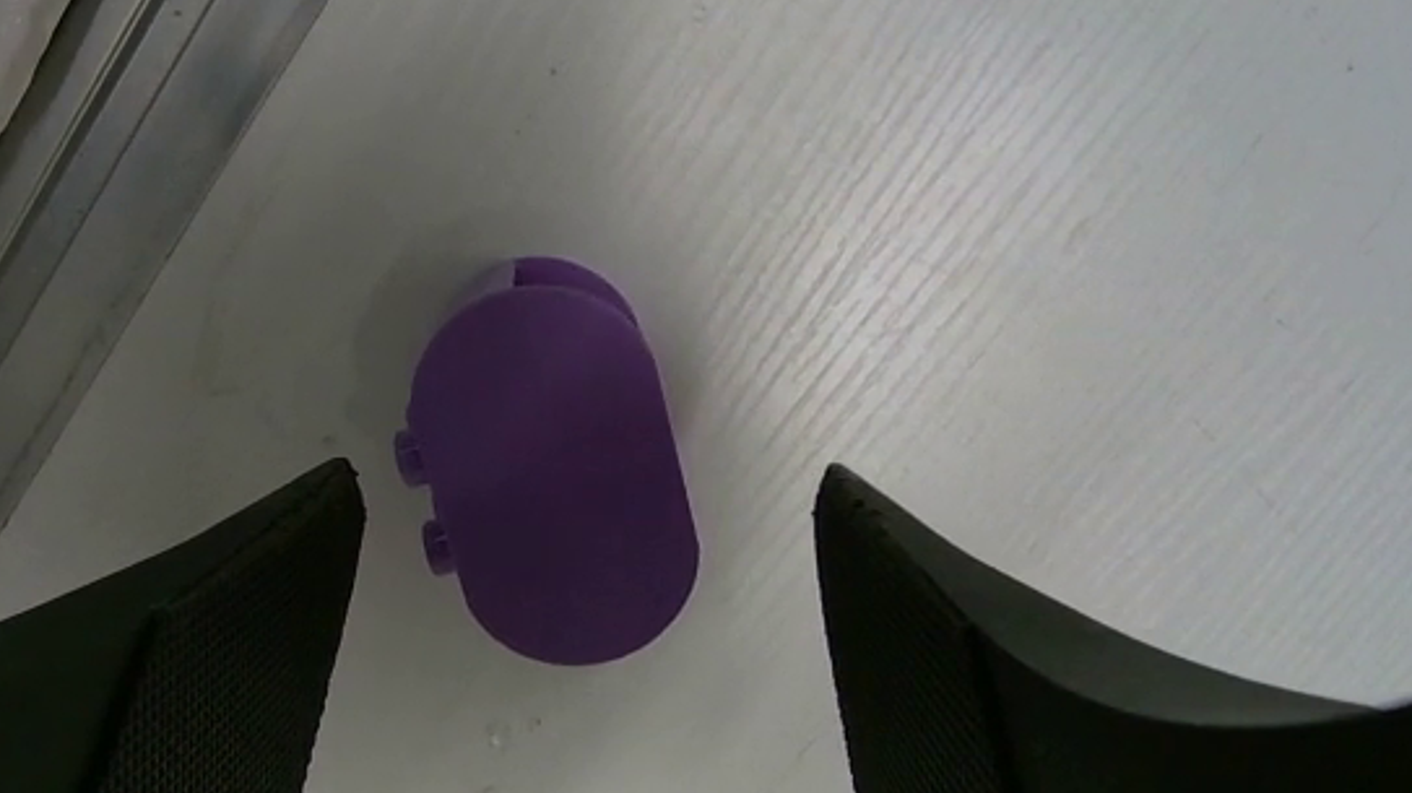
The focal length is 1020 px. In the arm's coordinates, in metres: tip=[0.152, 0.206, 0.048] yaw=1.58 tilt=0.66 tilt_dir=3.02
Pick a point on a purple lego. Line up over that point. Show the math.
Purple lego: pixel (539, 443)
Spot straight below the gripper: (579, 478)
Offset right in the picture ≈ -0.007 m
Offset up in the picture ≈ 0.006 m
Picture right, in the arm's axes = (cos(yaw), sin(yaw)) = (cos(1.58), sin(1.58)) = (-0.009, 1.000)
Picture up, in the arm's axes = (-sin(yaw), cos(yaw)) = (-1.000, -0.009)
Move = offset right * picture right + offset up * picture up = -0.007 * (-0.009, 1.000) + 0.006 * (-1.000, -0.009) = (-0.006, -0.007) m
Target = tip + move = (0.152, 0.206) + (-0.006, -0.007) = (0.146, 0.199) m
Distance to move = sqrt((-0.006)^2 + (-0.007)^2) = 0.009 m
Lined up already (within 0.02 m)? 0.009 < 0.02, so yes
